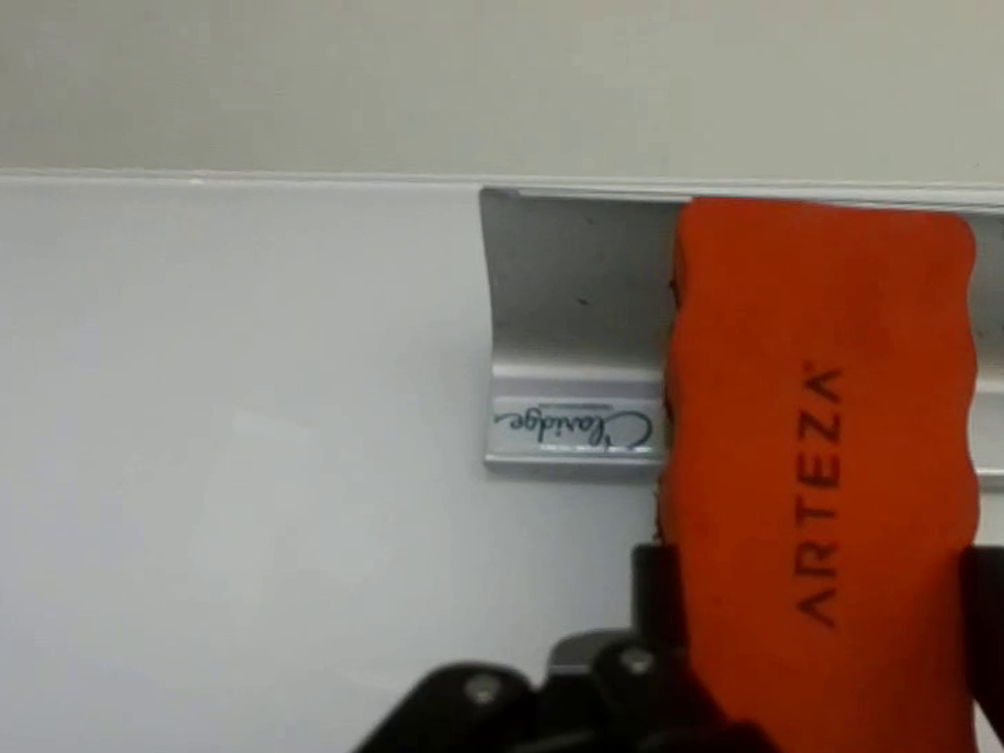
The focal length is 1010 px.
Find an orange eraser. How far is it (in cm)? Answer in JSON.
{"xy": [825, 412], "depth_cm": 16.8}
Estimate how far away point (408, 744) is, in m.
0.107
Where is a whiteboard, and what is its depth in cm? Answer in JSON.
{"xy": [93, 548], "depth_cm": 22.2}
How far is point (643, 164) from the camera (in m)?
0.278
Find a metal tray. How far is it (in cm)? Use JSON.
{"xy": [571, 289], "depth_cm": 21.6}
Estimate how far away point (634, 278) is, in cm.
21.3
